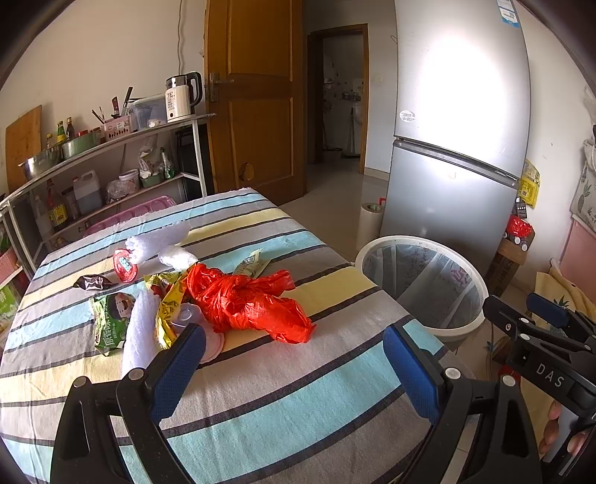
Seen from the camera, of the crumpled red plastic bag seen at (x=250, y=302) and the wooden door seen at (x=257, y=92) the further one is the wooden door.
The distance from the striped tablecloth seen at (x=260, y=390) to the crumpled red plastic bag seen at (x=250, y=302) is 3 inches.
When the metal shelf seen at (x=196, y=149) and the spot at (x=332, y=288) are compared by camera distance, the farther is the metal shelf seen at (x=196, y=149).
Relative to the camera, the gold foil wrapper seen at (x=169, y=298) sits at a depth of 7 inches.
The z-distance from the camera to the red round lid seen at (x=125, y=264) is 10 inches.
